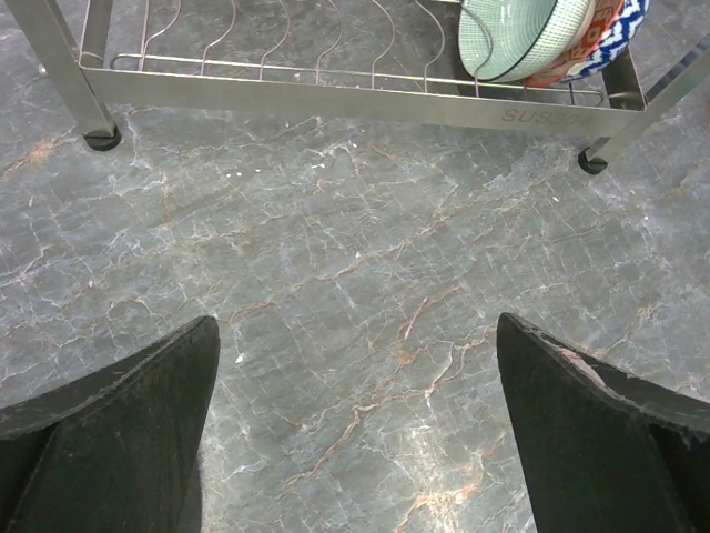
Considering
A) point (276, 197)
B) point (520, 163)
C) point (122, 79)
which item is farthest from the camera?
point (520, 163)

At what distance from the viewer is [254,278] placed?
0.323m

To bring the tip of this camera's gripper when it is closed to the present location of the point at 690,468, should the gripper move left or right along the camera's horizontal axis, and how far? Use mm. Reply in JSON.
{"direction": "right", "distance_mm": 43}

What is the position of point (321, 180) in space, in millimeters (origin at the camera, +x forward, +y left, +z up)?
(355, 25, 63)

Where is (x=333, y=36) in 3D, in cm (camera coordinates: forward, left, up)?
(40.2, 1.8, 19.4)

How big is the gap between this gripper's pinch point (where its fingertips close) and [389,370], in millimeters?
174

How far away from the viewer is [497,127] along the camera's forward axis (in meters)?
0.330

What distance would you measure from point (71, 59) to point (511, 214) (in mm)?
307

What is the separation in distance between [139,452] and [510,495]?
10.61 inches

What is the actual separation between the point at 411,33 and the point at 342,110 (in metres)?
0.156

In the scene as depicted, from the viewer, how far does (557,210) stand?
37.6cm

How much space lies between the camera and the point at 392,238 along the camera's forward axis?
1.139ft

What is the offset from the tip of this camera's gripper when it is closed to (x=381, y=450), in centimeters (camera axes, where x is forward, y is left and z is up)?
(14.8, -1.6, -9.5)

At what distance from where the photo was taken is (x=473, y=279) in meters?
0.345

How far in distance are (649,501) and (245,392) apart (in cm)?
25.7

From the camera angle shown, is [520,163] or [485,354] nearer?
[485,354]

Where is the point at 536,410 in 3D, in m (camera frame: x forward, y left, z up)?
(0.114, -0.044, -0.034)

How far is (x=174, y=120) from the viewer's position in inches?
13.96

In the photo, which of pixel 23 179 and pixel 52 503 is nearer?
pixel 52 503

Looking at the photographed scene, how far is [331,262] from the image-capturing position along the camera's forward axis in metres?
0.334

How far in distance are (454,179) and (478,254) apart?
64 mm

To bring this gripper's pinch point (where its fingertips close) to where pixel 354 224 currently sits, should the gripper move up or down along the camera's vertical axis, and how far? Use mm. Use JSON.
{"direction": "up", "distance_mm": 49}

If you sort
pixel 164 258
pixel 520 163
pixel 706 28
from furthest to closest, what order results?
pixel 706 28 → pixel 520 163 → pixel 164 258

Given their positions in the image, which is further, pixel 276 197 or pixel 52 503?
pixel 276 197

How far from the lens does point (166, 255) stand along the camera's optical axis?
31.9cm

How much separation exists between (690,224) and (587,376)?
0.381m

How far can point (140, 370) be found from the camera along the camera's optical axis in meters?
0.100
